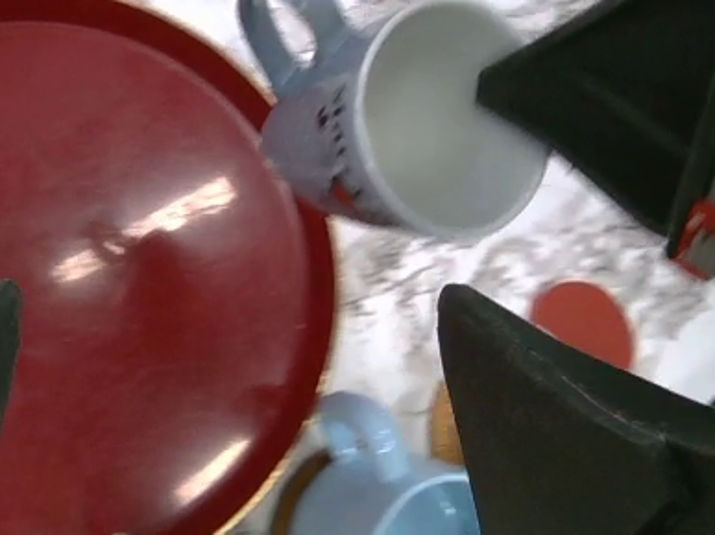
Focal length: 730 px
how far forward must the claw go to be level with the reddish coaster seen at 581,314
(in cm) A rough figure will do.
17 centimeters.
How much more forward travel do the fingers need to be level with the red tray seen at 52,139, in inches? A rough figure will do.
8 inches.
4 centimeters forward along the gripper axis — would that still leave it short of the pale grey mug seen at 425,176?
Yes.
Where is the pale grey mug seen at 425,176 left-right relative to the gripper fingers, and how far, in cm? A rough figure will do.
6 centimeters to the right.
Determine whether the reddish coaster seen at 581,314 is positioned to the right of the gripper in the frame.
Yes.
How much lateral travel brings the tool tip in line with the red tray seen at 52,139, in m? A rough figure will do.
0.10 meters to the left.
